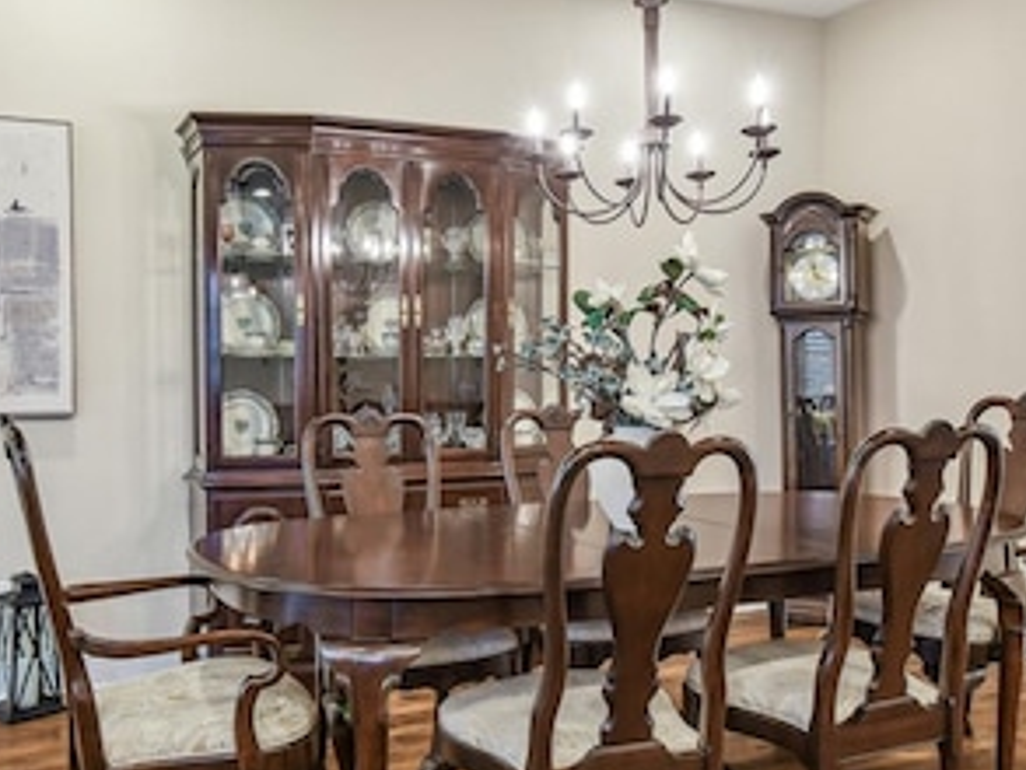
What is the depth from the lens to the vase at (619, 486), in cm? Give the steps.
Edge pixels: (636, 426), (612, 531)
Physical size across the line of sight ≈ 25.2 cm
Apparent size = sqrt((636 - 612)^2 + (531 - 426)^2) = 108 px
Focal length ≈ 1050 px
Depth = focal length * physical size / apparent size = 1050 * 25.2 / 108 = 245.0 cm
